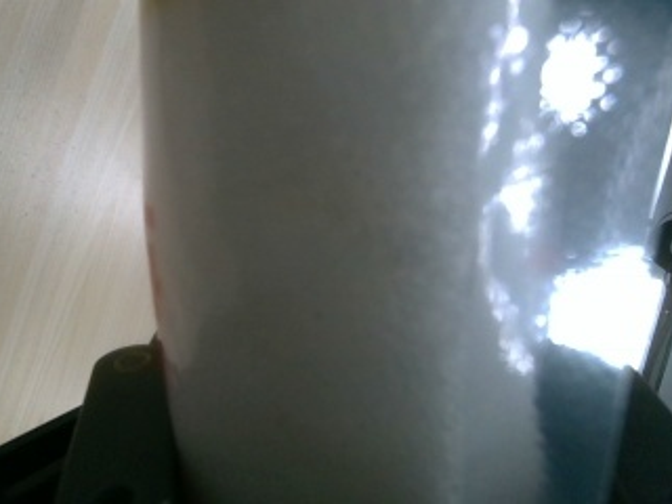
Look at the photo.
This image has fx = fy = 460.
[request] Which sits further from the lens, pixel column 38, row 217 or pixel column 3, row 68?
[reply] That would be pixel column 38, row 217.
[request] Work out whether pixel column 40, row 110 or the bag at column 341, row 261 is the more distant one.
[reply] Pixel column 40, row 110 is deeper.
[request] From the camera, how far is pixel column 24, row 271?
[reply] Pixel column 24, row 271 sits about 22 cm away.
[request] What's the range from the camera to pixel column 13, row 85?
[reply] I'd estimate 17 cm.
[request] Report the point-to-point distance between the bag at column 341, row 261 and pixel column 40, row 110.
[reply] Roughly 21 cm.
